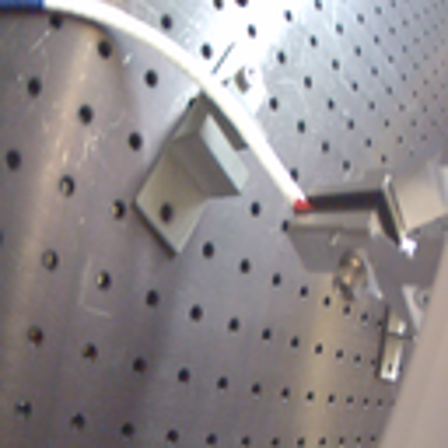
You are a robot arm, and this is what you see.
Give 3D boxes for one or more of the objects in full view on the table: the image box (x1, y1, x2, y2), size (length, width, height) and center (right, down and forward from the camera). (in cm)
metal angle bracket: [136, 98, 248, 252]; [4.9, 2.8, 2.6]; [-1.1, -1.7, 15.7] cm

